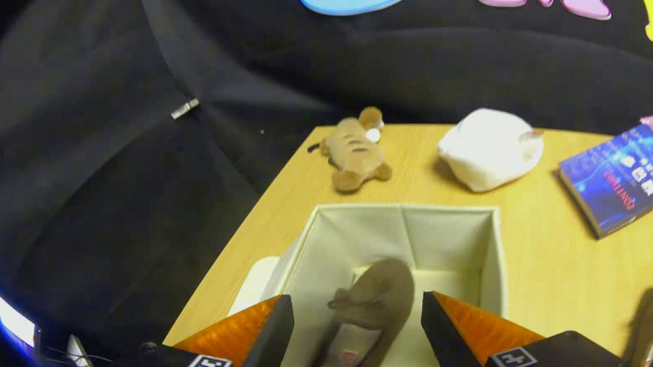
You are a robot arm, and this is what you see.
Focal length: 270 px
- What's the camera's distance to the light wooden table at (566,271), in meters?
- It's 0.250 m away.
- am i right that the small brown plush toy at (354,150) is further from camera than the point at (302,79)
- no
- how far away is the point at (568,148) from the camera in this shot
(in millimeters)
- Around 400 mm.
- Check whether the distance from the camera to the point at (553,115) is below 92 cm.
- yes
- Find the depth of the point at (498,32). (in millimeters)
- 410 mm or so.
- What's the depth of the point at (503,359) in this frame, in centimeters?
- Estimated at 5.6 cm.
